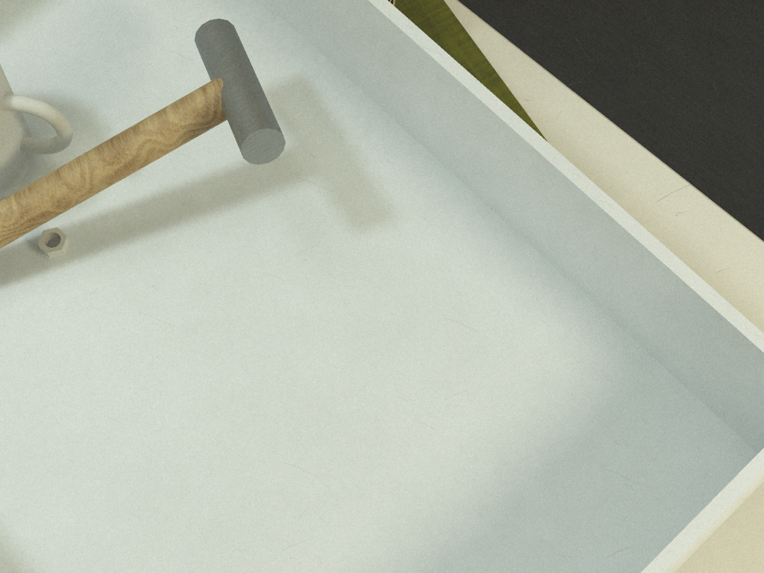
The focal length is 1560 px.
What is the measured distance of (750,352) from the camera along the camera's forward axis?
2.769ft

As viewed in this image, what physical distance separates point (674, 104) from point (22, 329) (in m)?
1.244

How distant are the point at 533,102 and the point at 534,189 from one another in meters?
0.126

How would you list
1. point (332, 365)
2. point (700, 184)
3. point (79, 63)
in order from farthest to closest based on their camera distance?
point (700, 184), point (79, 63), point (332, 365)

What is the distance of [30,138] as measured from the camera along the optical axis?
3.237ft

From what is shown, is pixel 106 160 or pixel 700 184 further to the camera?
pixel 700 184

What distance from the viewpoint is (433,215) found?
39.09 inches

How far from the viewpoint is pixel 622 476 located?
0.927 m

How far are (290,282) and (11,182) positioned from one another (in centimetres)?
19.1

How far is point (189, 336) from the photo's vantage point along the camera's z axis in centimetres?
96.2

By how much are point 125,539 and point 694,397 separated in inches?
13.79

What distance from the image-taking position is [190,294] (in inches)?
38.31

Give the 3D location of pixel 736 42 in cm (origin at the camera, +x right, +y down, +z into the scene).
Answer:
(46.7, -32.2, 205.6)

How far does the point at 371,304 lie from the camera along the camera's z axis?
970 mm

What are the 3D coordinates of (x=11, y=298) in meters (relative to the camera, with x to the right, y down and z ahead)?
(-0.231, 0.008, 0.973)

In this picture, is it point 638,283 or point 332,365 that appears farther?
point 332,365

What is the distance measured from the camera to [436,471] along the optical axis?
0.928 metres

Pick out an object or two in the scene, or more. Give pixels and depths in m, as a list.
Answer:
- hammer [159,136]: 0.932 m
